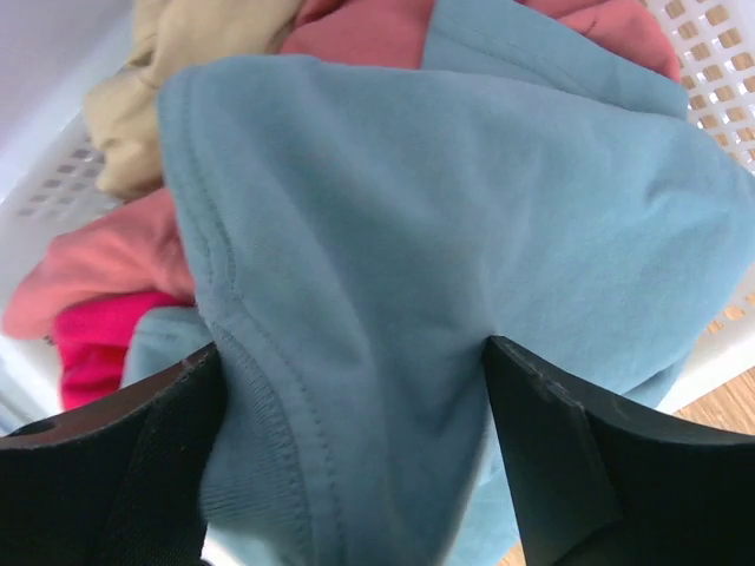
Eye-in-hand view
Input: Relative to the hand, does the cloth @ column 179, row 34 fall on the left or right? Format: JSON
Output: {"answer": "left"}
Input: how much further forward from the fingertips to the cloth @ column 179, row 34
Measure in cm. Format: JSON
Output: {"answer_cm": 7.4}
